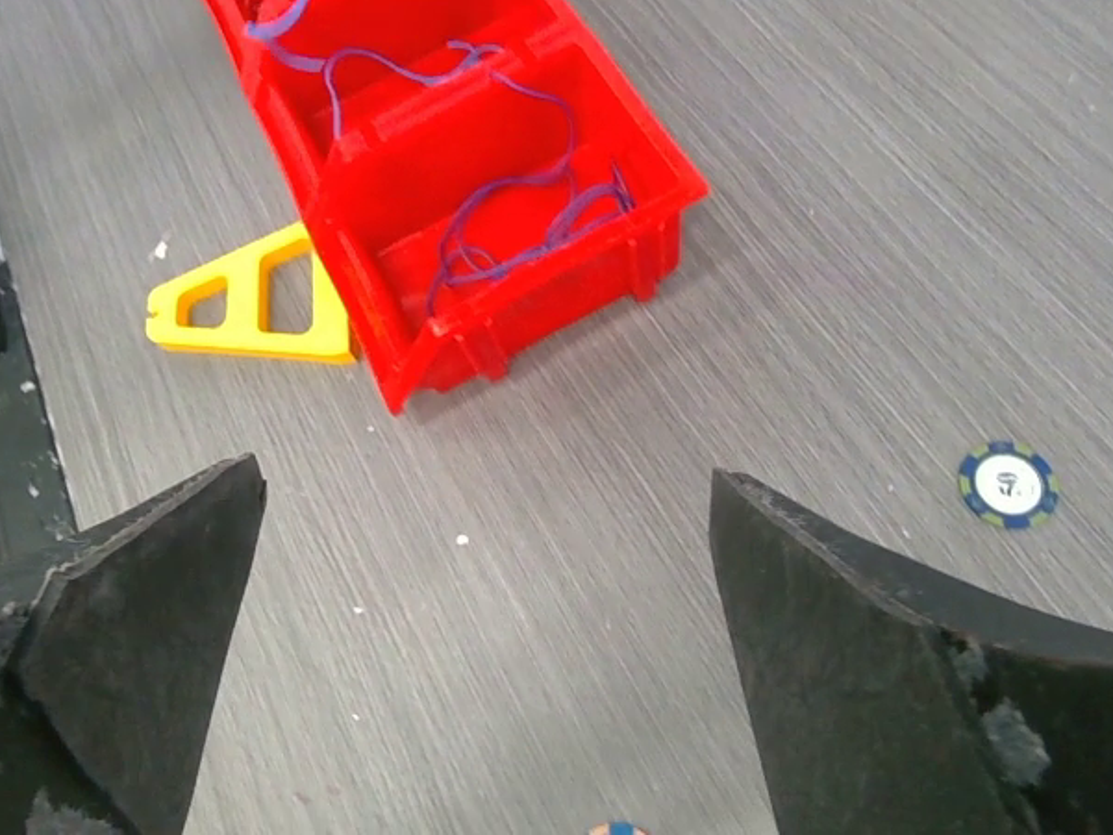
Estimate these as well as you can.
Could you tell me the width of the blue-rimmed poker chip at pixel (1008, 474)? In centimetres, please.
Somewhere near 4.0 centimeters.
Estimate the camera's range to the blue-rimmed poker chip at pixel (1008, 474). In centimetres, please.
Roughly 36.0 centimeters.
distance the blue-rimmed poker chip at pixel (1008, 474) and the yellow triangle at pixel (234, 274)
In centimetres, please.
~41.6 centimeters
